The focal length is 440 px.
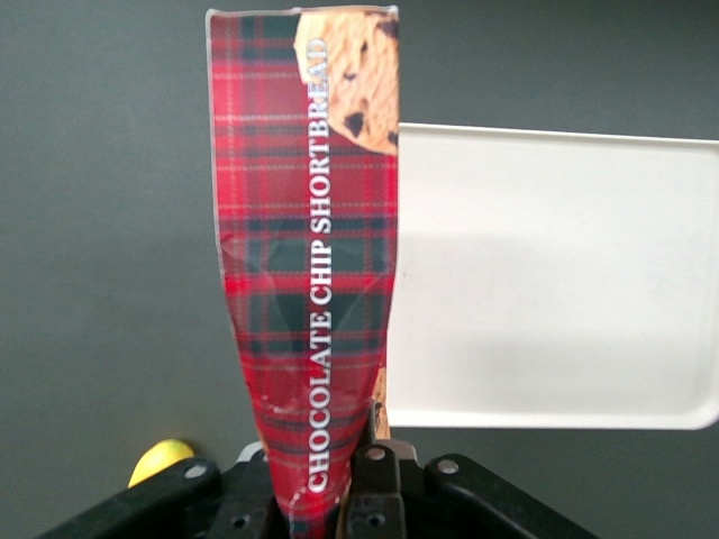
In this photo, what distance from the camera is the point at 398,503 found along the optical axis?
3.53 inches

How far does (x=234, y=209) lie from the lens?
77 mm

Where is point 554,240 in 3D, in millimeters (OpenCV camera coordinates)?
(178, -32, 403)

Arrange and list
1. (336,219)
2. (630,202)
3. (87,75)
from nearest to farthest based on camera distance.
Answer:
(336,219), (87,75), (630,202)

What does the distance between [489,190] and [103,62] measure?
34.8cm

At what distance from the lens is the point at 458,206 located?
0.396 m

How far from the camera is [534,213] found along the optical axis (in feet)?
1.313

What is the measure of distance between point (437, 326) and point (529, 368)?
99 mm

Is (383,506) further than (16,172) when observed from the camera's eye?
No

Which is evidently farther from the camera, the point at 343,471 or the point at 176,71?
the point at 176,71

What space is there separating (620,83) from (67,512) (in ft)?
2.085

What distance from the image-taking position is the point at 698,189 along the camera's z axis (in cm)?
40.4

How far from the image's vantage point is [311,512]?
86 millimetres

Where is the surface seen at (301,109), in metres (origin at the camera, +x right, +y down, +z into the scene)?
(-0.011, -0.029, 0.075)

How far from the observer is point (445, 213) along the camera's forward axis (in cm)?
39.5

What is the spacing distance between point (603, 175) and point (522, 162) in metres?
0.077

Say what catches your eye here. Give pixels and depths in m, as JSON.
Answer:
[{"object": "box", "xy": [309, 246], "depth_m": 0.077}]

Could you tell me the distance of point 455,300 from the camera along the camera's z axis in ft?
1.324
